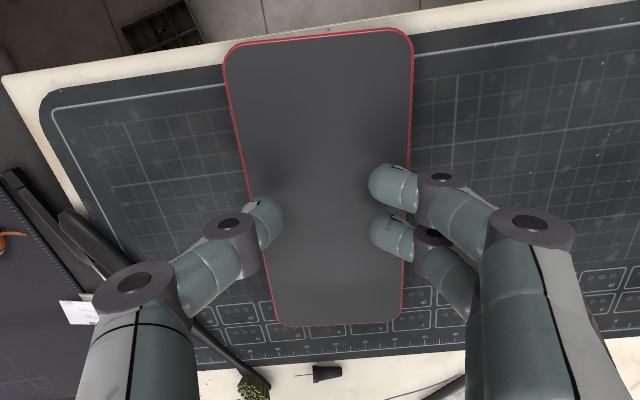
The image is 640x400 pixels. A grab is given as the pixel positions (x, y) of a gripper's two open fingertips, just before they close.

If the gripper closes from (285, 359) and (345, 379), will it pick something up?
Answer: No

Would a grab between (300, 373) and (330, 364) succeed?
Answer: No

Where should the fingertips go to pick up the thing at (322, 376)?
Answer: [[322, 384], [331, 354]]

